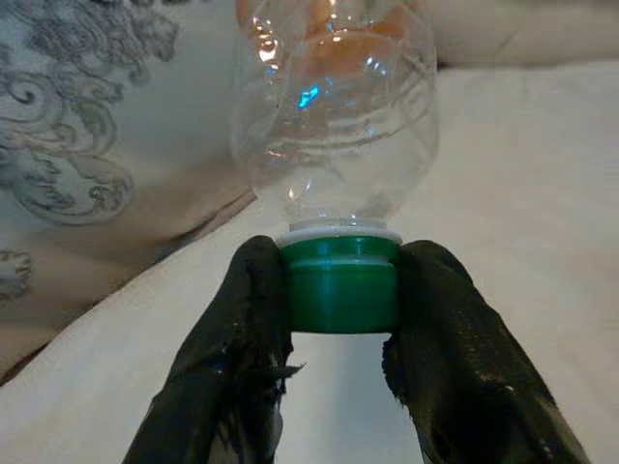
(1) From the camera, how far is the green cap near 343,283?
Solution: 0.083m
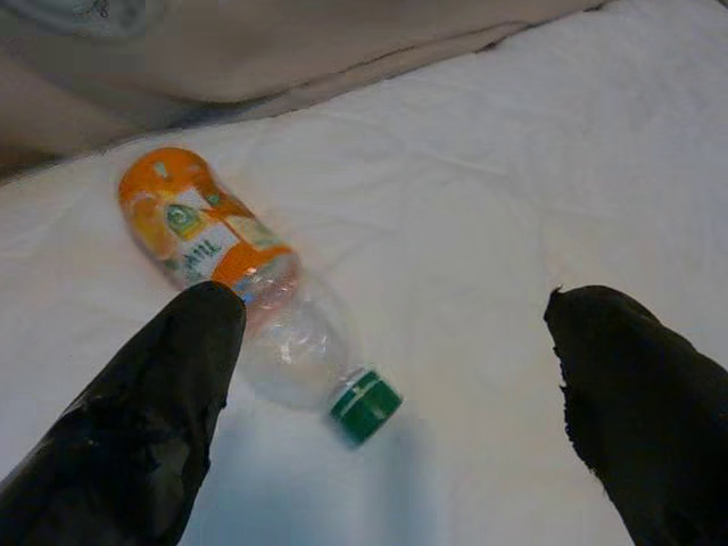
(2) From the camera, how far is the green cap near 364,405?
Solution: 0.226m
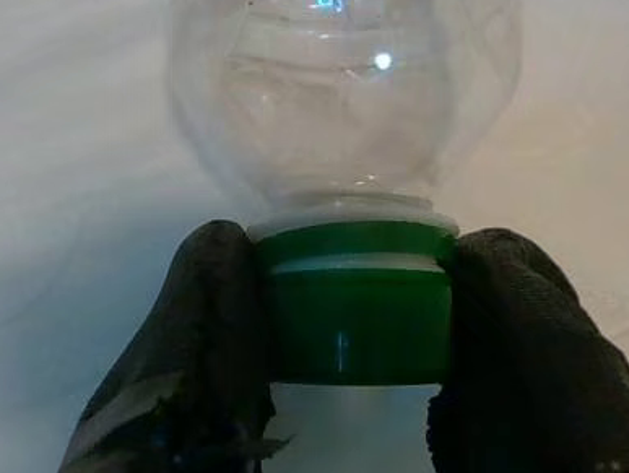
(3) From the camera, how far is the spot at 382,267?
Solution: 0.083m
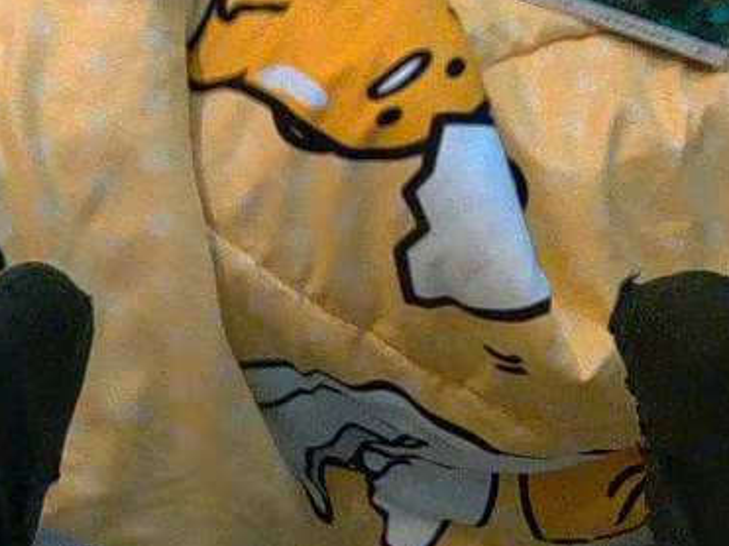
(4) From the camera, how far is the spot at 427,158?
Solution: 0.337m
